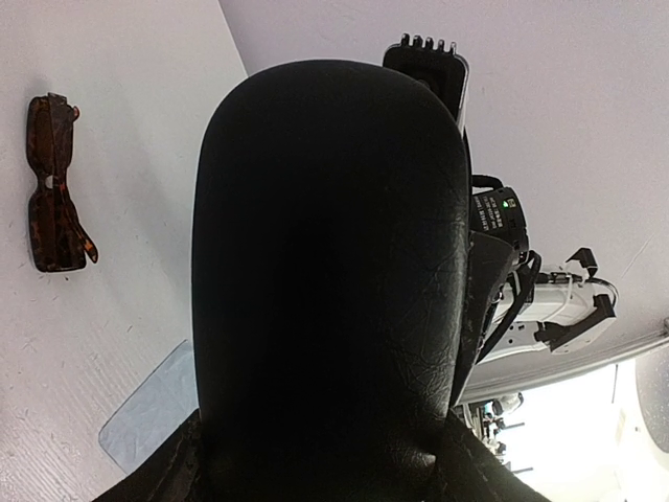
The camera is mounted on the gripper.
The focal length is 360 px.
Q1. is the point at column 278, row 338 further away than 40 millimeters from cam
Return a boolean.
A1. True

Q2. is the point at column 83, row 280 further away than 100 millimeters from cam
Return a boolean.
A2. True

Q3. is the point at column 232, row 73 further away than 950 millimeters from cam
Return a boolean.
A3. False

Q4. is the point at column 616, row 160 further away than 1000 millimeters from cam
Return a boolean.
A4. False

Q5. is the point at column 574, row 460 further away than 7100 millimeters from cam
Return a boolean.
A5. False

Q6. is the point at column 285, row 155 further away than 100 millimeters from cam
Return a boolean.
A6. False

